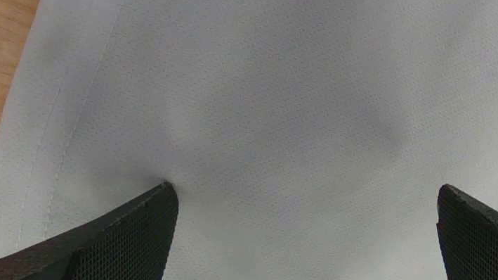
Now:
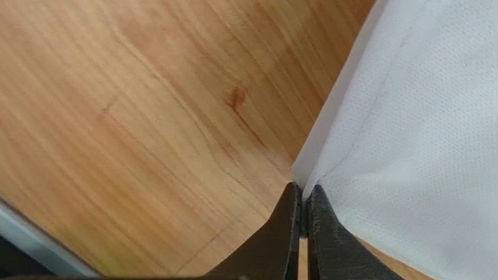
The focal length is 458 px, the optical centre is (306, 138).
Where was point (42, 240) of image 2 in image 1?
out of view
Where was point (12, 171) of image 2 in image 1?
out of view
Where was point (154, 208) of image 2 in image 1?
out of view
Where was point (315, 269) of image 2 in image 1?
on the gripper
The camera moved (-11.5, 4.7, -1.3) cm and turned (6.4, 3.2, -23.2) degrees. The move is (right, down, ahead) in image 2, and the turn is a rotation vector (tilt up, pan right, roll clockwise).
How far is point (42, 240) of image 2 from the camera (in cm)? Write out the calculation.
In image 1: out of view, so can't triangulate
Depth ≈ 16.8 cm
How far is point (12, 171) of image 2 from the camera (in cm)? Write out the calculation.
In image 1: out of view, so can't triangulate
Depth ≈ 15.8 cm
